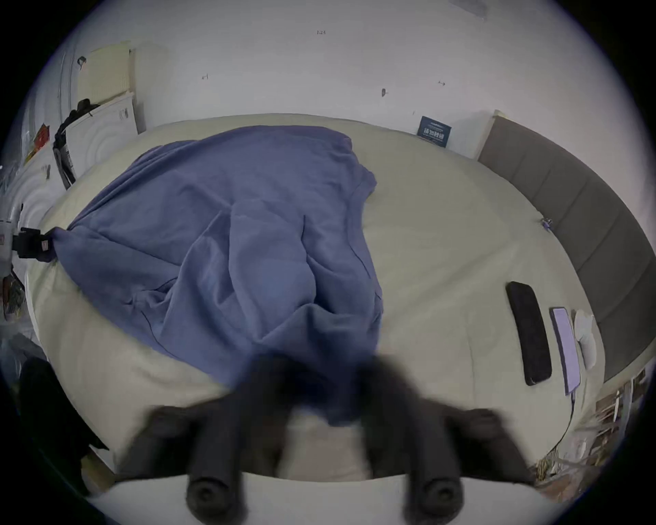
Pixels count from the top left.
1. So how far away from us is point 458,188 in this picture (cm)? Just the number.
35.2
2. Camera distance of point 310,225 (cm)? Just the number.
17.8
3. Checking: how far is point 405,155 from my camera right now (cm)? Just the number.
43.8
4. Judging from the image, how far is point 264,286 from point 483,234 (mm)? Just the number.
338
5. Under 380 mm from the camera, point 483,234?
Yes.
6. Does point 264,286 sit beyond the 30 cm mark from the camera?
No.
